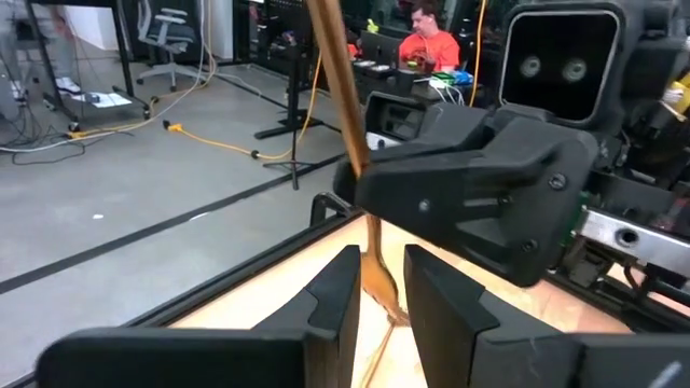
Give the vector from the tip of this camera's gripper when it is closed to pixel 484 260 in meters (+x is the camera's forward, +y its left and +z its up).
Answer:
(0.014, -0.038, -0.003)

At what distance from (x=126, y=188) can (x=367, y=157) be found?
7.992ft

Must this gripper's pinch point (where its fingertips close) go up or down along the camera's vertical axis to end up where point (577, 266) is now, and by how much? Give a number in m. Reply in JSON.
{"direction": "down", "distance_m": 0.091}

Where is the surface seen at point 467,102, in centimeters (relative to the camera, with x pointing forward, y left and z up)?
(228.7, -78.3, 62.4)

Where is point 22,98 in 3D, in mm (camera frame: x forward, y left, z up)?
(2384, 2249, 685)

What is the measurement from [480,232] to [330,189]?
2.38 m

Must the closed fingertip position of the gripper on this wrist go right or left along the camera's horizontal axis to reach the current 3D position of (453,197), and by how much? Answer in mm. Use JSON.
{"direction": "right", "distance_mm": 23}

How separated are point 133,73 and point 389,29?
9.205 feet

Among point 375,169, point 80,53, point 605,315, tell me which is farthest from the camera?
point 80,53

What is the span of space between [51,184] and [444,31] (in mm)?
2596

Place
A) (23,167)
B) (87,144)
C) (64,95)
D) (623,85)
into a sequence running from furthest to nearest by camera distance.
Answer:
1. (64,95)
2. (87,144)
3. (23,167)
4. (623,85)

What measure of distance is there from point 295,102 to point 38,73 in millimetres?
2045

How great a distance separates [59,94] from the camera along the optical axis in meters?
2.65

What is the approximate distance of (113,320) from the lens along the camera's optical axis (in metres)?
1.35

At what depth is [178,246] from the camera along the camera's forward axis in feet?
5.81

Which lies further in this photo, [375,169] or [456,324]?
[375,169]

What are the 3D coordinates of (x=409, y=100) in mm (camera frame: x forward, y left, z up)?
(187, -33, 52)

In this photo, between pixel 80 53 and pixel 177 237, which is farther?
pixel 80 53

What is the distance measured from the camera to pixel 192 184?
2.29 metres

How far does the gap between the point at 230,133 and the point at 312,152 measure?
0.77 metres

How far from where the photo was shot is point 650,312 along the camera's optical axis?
1.717 feet

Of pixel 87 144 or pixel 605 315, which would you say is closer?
pixel 605 315

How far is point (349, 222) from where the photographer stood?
0.65 m

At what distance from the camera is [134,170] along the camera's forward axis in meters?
2.30

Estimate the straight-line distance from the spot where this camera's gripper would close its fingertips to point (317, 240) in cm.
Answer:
49.1

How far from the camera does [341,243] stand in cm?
60.0

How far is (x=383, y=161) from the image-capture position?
0.11m
